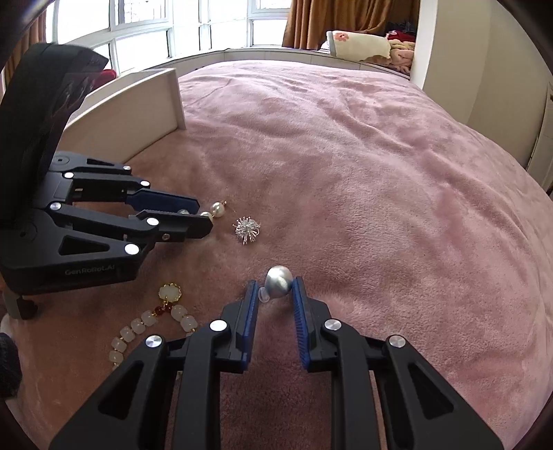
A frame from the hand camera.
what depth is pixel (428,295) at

about 4.3in

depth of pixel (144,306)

about 4.7in

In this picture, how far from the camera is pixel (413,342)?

about 3.6in

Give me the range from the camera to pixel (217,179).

about 7.6in

